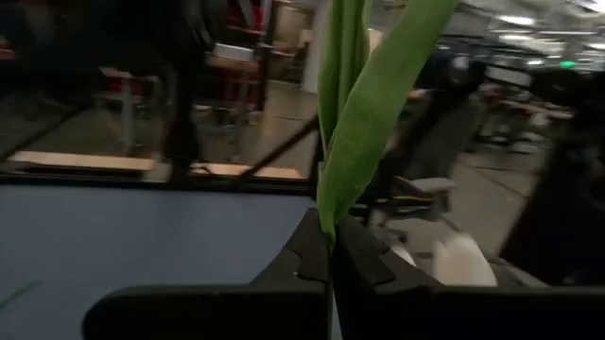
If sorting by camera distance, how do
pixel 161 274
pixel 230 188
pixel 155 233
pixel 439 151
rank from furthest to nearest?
1. pixel 439 151
2. pixel 230 188
3. pixel 155 233
4. pixel 161 274

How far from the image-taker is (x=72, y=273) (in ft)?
1.57

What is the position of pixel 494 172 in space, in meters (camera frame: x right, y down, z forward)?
(2.736, -0.007, 4.369)

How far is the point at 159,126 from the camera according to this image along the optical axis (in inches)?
141.50

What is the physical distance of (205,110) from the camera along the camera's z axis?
3511 millimetres

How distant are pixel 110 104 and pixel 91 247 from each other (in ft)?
12.07

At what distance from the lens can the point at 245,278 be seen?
541mm

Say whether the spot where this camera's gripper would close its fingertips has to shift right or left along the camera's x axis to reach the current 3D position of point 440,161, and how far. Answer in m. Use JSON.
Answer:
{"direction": "right", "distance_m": 0.757}

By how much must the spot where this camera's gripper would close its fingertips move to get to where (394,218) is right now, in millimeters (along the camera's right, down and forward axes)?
(532, 257, 1732)

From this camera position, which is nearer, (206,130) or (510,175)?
(206,130)

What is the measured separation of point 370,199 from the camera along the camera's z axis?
949 mm

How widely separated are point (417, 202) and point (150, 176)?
1414 millimetres

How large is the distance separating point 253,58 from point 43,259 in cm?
258.3

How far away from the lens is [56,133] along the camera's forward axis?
2.95 meters

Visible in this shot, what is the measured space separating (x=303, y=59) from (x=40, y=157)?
4956mm

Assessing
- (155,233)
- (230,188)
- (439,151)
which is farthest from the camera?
(439,151)

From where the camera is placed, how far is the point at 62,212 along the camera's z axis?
0.61m

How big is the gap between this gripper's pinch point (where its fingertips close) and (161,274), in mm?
498

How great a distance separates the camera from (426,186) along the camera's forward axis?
5.189 feet

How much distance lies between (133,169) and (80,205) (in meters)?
0.18

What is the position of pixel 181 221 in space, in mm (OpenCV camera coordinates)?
(-266, 105, 657)

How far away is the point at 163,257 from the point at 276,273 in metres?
0.56

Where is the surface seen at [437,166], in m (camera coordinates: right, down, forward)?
(0.751, -0.035, 1.729)

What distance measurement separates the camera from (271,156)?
82.2 cm

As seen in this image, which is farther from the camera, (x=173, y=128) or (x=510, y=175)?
(x=510, y=175)

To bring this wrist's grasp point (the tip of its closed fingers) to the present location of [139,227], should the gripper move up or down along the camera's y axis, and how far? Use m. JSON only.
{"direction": "down", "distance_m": 0.091}

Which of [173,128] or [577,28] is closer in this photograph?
[173,128]
